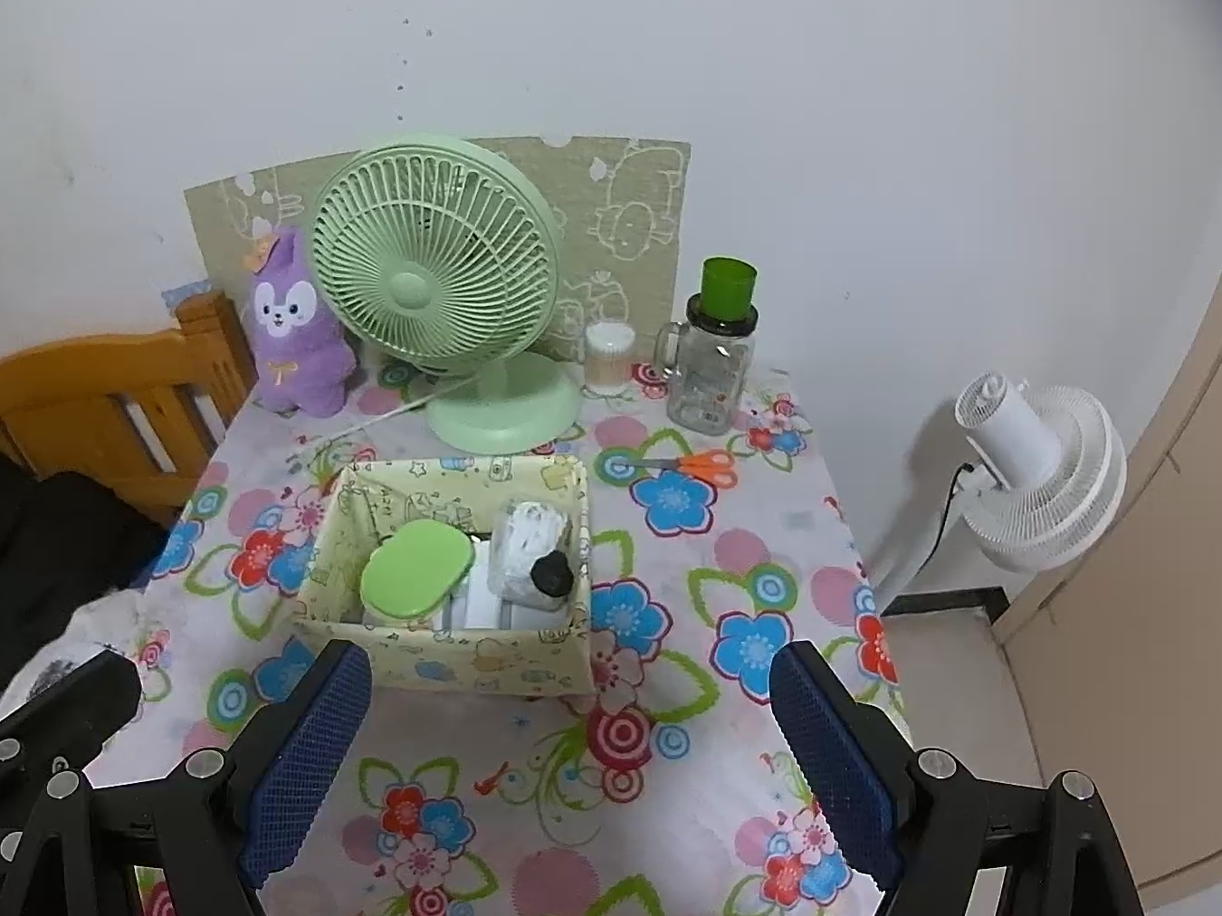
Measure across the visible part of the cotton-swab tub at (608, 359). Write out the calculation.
Real span ≈ 8.2 cm
Edge pixels: (609, 319), (609, 391)
Apparent span = 391 − 319 = 72 px
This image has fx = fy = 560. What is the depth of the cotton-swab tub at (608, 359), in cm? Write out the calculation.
Distance = focal length × real span ÷ apparent span = 560 × 8.2 ÷ 72 = 63.8 cm
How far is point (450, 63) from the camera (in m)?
0.420
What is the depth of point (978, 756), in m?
0.966
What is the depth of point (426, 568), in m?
0.415
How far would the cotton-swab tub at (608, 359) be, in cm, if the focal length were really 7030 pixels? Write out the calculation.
Distance = focal length × real span ÷ apparent span = 7030 × 8.2 ÷ 72 = 800.6 cm
